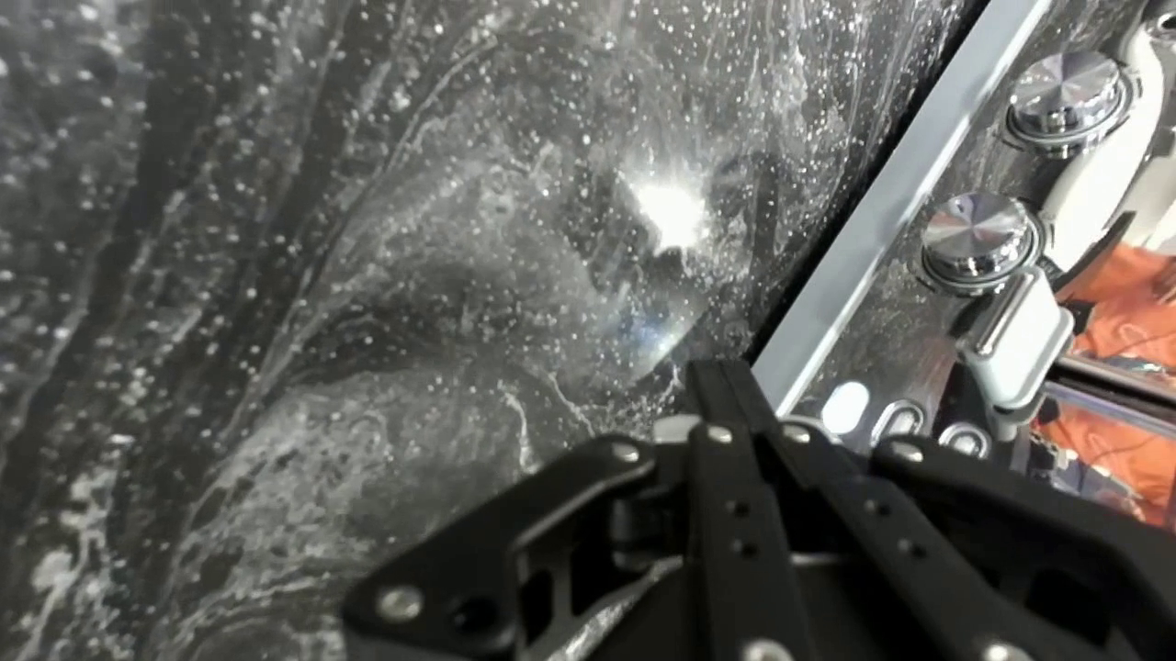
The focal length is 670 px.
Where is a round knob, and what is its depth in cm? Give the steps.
Location: (978, 235)
Edge pixels: (978, 192), (978, 282)
Span in the image = 282 − 192 = 90 px
Physical span ≈ 2.9 cm
Distance = focal length × physical span ÷ span in the image = 670 × 2.9 ÷ 90 = 21.6 cm
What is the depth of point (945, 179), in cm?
23.9
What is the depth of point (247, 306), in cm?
14.1
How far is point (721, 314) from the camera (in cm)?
23.0
